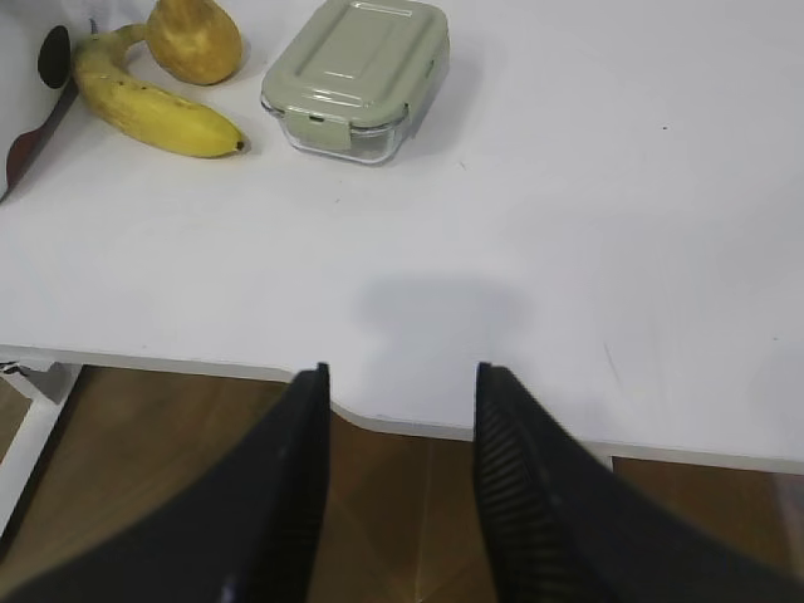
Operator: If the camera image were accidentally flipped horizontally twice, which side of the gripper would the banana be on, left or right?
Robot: left
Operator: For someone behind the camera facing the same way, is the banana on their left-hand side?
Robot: yes
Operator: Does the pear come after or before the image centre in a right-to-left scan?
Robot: after
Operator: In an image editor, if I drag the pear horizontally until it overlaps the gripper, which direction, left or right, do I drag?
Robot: right
